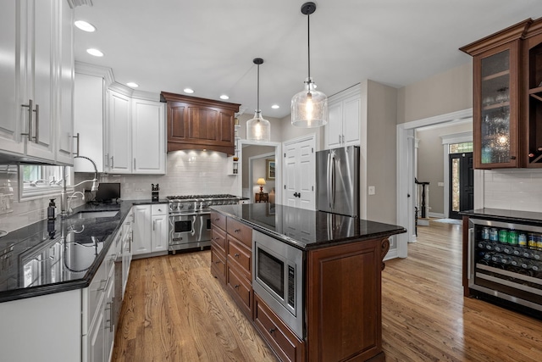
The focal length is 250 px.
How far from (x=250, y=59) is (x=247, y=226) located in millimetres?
2055

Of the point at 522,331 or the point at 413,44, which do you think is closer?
the point at 522,331

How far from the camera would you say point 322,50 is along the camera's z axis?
282 centimetres

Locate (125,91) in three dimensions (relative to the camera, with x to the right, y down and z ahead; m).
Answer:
(-2.31, -1.41, 3.98)

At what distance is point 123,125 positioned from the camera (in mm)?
3982

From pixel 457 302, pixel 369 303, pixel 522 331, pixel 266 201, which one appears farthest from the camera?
pixel 266 201

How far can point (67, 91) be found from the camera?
1.71 metres

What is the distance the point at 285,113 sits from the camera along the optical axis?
544 cm

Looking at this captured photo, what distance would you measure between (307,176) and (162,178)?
2.74 meters

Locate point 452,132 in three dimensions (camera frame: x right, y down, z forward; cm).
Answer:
(531, -141, 732)

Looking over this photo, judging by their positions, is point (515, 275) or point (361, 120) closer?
point (515, 275)

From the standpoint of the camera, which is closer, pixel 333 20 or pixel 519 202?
pixel 333 20

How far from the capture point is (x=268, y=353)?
6.03ft

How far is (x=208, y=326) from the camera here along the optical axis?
7.11 feet

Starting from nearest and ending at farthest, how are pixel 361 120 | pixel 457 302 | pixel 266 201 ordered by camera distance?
1. pixel 457 302
2. pixel 361 120
3. pixel 266 201

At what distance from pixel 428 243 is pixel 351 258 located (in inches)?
164

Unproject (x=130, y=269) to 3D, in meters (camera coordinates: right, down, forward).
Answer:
(-1.99, 1.25, 3.56)

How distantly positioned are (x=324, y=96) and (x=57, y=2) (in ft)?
6.21

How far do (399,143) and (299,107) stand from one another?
251 centimetres

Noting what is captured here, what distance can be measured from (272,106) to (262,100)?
1.28 feet

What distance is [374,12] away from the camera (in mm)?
2188

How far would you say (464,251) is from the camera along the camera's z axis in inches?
106

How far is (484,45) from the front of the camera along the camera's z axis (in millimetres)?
2613
